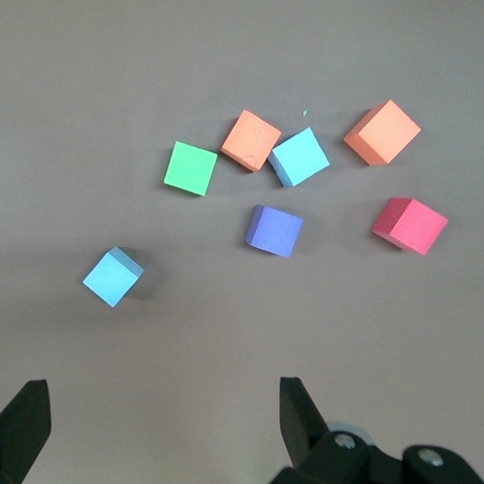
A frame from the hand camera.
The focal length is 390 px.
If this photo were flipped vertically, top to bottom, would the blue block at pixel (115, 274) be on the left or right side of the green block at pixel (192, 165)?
left
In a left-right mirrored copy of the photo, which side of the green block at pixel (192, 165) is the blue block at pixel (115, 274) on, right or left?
right
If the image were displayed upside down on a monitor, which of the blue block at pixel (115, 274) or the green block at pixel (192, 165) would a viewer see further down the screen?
the green block
